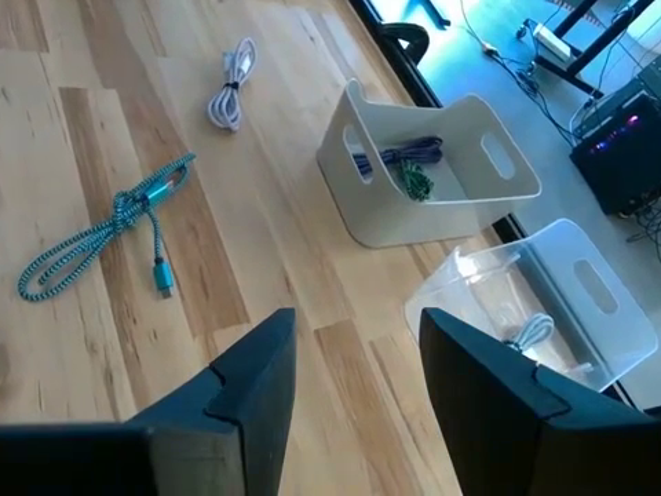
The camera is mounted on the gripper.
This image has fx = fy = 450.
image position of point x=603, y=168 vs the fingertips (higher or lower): higher
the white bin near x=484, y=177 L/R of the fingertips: right
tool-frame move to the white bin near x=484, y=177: right by 166 mm, down by 44 mm, forward by 394 mm
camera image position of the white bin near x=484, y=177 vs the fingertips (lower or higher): higher
